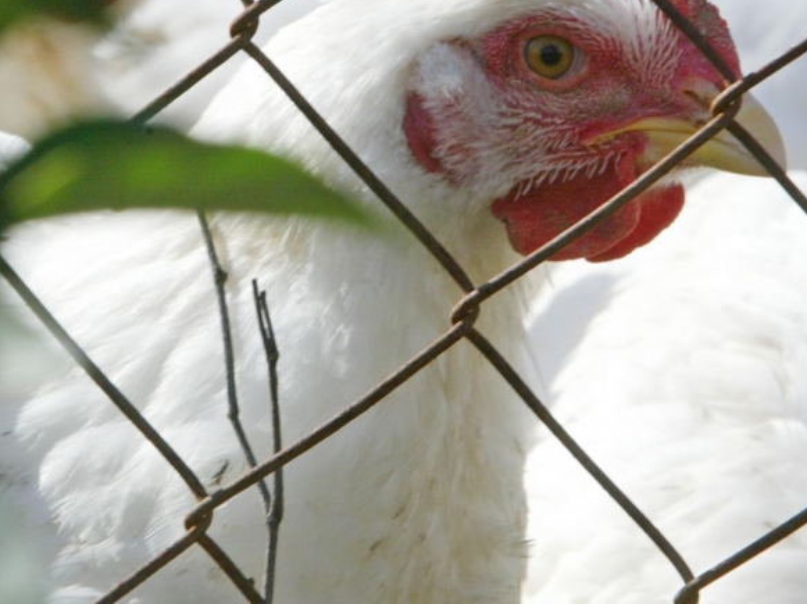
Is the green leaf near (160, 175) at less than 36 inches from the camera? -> yes
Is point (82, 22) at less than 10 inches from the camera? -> no
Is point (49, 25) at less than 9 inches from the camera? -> no
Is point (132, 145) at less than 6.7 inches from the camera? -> no
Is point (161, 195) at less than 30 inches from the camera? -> yes
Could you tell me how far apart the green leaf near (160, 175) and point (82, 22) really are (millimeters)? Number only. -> 29
